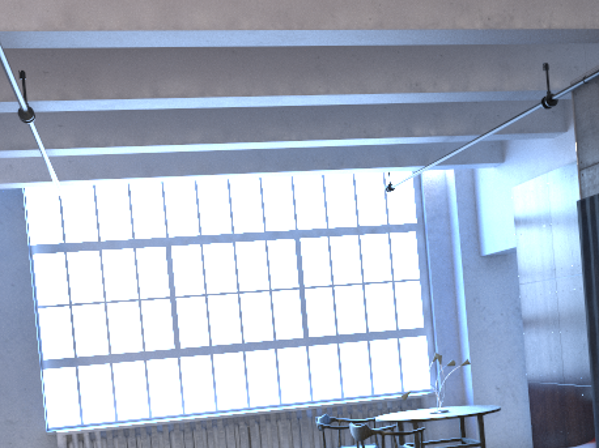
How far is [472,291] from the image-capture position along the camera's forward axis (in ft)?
46.4

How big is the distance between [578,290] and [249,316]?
4.65 m

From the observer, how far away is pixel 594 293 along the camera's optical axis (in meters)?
7.97

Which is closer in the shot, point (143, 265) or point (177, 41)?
point (177, 41)

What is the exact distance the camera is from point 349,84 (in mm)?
8854

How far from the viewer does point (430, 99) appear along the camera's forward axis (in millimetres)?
9220

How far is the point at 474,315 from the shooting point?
14.1m

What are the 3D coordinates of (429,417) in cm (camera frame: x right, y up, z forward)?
(127, -191, 1135)

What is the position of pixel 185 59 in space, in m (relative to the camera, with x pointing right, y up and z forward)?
(-0.79, 1.16, 8.69)

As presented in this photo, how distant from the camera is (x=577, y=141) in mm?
8259

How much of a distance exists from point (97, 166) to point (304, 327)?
3.32m

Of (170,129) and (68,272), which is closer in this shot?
(170,129)

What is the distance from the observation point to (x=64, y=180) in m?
12.4

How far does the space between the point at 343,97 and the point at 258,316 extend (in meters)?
5.77

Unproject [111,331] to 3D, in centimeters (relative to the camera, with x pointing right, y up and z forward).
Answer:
(-216, -127, 1400)

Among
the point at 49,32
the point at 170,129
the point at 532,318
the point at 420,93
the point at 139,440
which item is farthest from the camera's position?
the point at 139,440

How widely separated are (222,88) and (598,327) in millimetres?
3199

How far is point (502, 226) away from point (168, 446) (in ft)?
15.2

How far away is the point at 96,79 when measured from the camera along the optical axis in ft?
28.2

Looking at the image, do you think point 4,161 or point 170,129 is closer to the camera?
point 170,129

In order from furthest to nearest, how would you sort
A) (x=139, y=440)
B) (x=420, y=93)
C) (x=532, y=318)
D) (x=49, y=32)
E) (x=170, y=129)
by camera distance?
(x=139, y=440)
(x=532, y=318)
(x=170, y=129)
(x=420, y=93)
(x=49, y=32)

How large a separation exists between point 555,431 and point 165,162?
494 centimetres

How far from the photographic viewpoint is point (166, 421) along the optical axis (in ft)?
44.7
